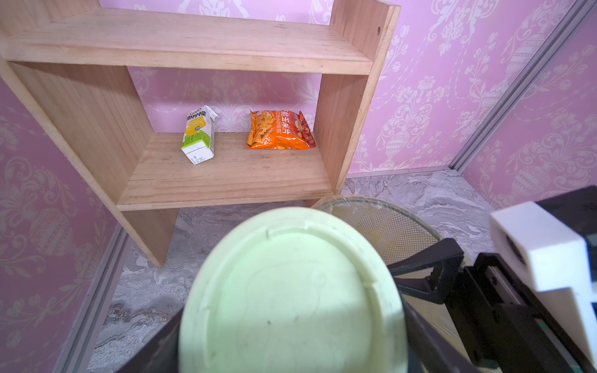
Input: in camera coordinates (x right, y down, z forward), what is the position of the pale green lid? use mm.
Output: (-1, 42, 79)
